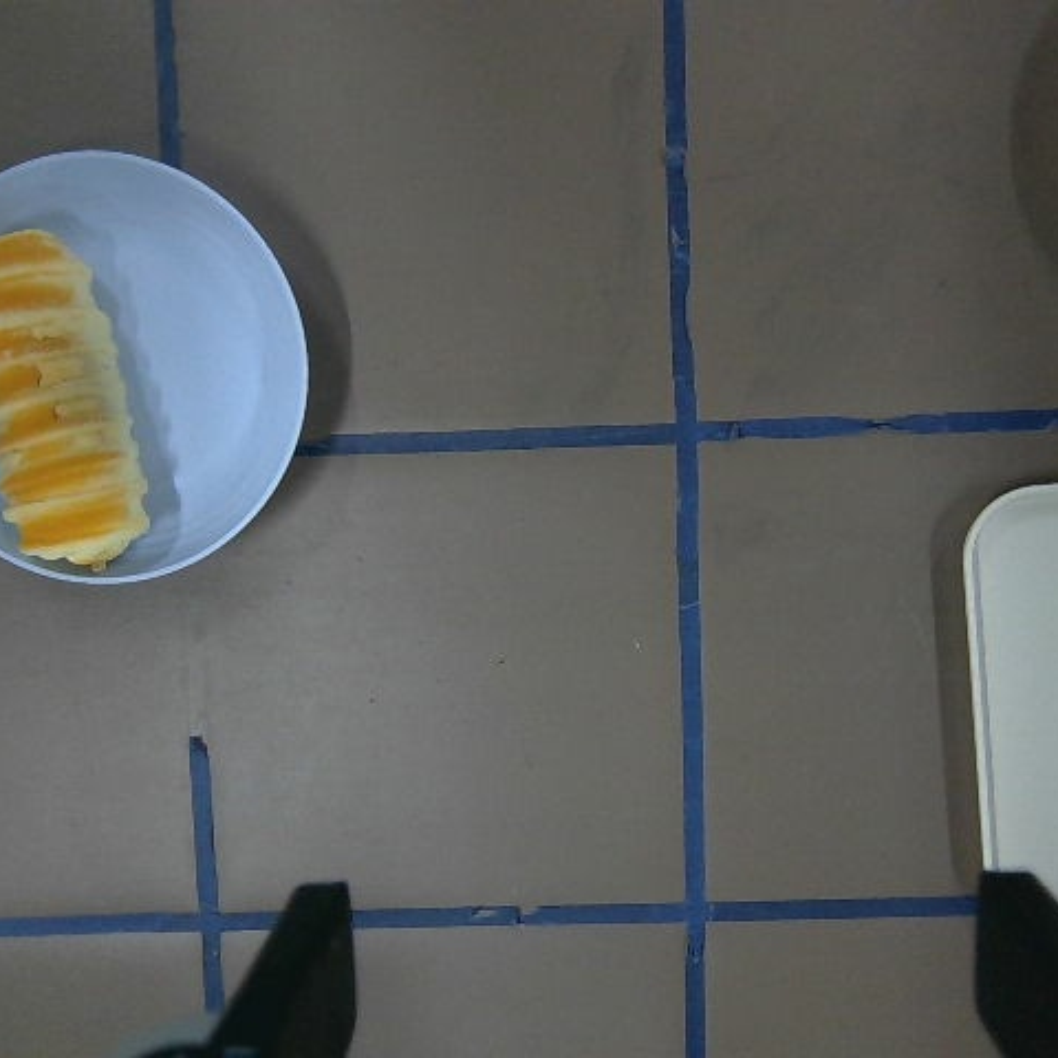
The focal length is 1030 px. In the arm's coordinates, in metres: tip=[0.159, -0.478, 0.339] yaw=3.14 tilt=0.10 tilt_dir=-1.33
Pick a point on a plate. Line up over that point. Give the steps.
Plate: at (192, 292)
Where the gripper would land: (628, 639)
Gap right in the image: about -0.205 m
Gap up in the image: about 0.174 m
Image right, in the arm's axes = (cos(yaw), sin(yaw)) = (cos(3.14), sin(3.14)) = (-1.000, 0.002)
Image up, in the arm's axes = (-sin(yaw), cos(yaw)) = (-0.002, -1.000)
Move = gap right * image right + gap up * image up = -0.205 * (-1.000, 0.002) + 0.174 * (-0.002, -1.000) = (0.205, -0.174) m
New position = tip + move = (0.159, -0.478) + (0.205, -0.174) = (0.364, -0.652) m
Length of the move = sqrt(0.205^2 + (-0.174)^2) = 0.269 m
Lined up already (within 0.02 m)? 0.269 >= 0.02, so no
